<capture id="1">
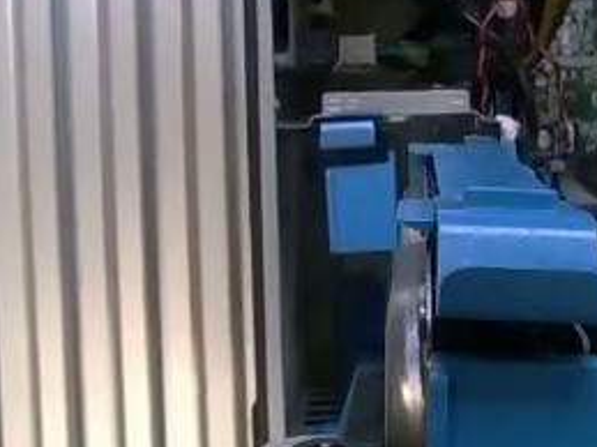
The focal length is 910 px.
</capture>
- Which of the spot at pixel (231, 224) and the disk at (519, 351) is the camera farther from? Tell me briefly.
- It's the spot at pixel (231, 224).
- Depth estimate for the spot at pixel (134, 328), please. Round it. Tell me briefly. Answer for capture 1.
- I'd estimate 45 cm.
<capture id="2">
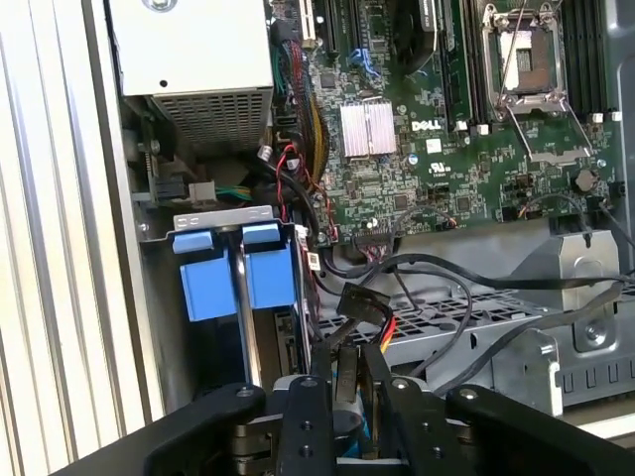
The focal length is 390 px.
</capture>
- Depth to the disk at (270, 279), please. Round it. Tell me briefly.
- Roughly 18 cm from the viewpoint.
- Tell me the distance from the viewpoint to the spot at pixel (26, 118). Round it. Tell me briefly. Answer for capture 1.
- The camera is 44 cm from the spot at pixel (26, 118).
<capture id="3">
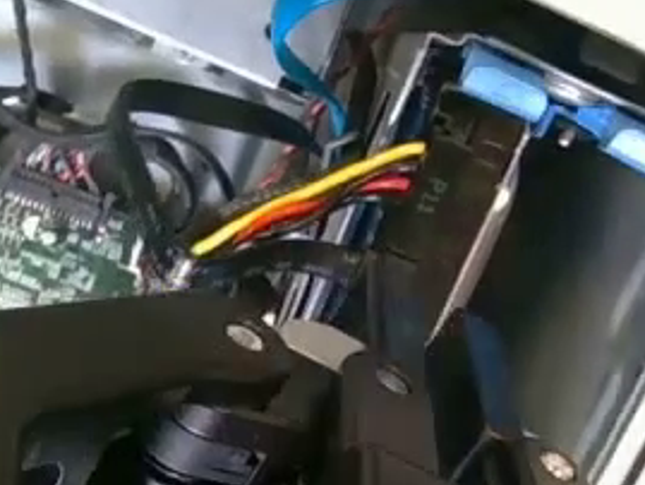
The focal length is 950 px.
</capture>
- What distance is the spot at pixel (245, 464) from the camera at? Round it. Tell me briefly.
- Approximately 11 cm.
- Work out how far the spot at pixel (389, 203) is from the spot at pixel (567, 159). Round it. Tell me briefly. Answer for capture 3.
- About 11 cm.
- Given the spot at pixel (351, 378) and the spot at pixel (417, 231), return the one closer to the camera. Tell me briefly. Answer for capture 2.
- That would be the spot at pixel (351, 378).
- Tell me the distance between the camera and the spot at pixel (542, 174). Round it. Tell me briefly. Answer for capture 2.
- Looks like 36 cm.
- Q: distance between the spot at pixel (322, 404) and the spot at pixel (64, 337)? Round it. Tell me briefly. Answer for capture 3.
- It's about 3 cm.
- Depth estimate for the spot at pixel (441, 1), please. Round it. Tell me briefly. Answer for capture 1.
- 39 cm or so.
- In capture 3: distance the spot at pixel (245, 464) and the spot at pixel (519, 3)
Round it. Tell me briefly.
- About 11 cm, straight-line.
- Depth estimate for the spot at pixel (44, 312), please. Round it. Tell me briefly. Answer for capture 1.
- Somewhere near 46 cm.
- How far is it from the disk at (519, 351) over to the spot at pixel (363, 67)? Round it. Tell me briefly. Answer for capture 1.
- approx 23 cm
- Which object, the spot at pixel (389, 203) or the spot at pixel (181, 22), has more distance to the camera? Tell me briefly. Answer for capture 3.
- The spot at pixel (181, 22) is deeper.
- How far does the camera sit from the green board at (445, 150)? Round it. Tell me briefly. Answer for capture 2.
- 34 cm, roughly.
